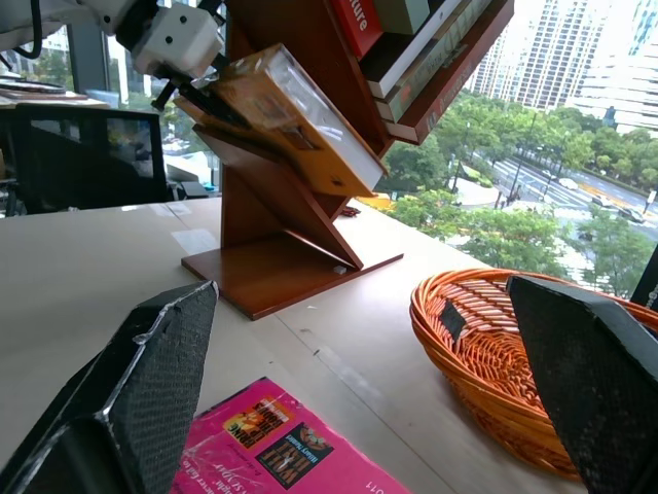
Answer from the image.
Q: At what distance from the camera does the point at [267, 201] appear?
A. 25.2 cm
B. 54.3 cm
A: B
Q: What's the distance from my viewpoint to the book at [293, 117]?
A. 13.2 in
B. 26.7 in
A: A
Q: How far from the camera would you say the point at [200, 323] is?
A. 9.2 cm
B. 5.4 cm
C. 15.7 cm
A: A
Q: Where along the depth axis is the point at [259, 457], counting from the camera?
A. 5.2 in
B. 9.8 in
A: B
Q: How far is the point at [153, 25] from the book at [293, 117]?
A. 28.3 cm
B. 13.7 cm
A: B
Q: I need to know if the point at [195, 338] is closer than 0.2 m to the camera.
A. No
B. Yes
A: B
